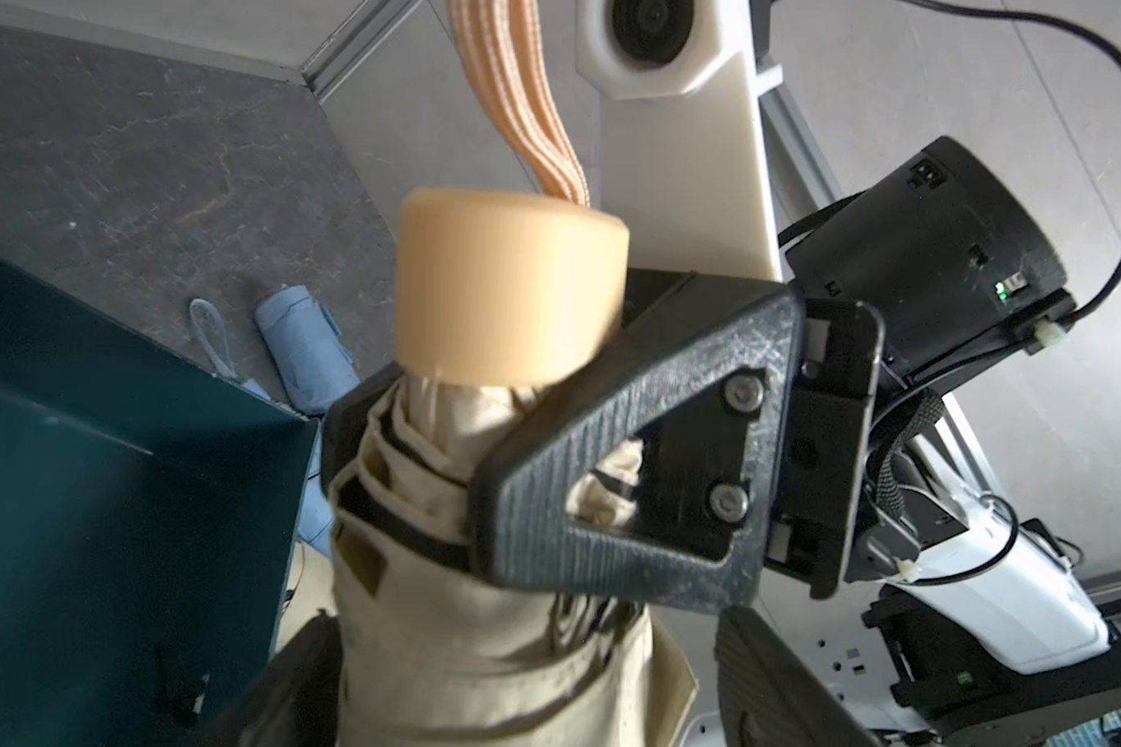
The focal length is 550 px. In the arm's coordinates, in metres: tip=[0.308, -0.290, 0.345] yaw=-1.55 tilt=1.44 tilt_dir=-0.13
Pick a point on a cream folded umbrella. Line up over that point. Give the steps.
Cream folded umbrella: pixel (493, 701)
Spot straight below the gripper: (530, 647)
Error right in the image: about -0.016 m
Error up in the image: about -0.015 m
Image right, in the arm's axes = (cos(yaw), sin(yaw)) = (cos(-1.55), sin(-1.55)) = (0.021, -1.000)
Image up, in the arm's axes = (-sin(yaw), cos(yaw)) = (1.000, 0.021)
Move = error right * image right + error up * image up = -0.016 * (0.021, -1.000) + (-0.015) * (1.000, 0.021) = (-0.015, 0.016) m
Goal = tip + move = (0.308, -0.290) + (-0.015, 0.016) = (0.293, -0.274) m
Distance to move = sqrt((-0.015)^2 + 0.016^2) = 0.022 m
Lined up already (within 0.02 m)? 0.022 >= 0.02, so no
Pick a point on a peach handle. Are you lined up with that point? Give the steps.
Peach handle: pixel (508, 292)
Spot straight below the gripper: (530, 647)
Error right in the image: about -0.047 m
Error up in the image: about 0.015 m
Image right, in the arm's axes = (cos(yaw), sin(yaw)) = (cos(-1.55), sin(-1.55)) = (0.021, -1.000)
Image up, in the arm's axes = (-sin(yaw), cos(yaw)) = (1.000, 0.021)
Move = error right * image right + error up * image up = -0.047 * (0.021, -1.000) + 0.015 * (1.000, 0.021) = (0.014, 0.047) m
Goal = tip + move = (0.308, -0.290) + (0.014, 0.047) = (0.322, -0.243) m
Distance to move = sqrt(0.014^2 + 0.047^2) = 0.049 m
Lined up (within 0.02 m)? 0.049 >= 0.02, so no
